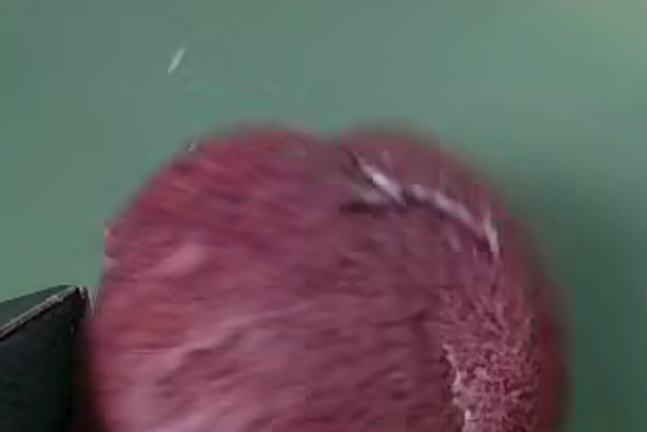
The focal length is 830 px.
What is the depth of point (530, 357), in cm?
8.7
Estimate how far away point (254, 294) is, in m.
0.08
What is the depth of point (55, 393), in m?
0.09
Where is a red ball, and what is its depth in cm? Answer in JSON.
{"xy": [321, 347], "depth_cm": 8.2}
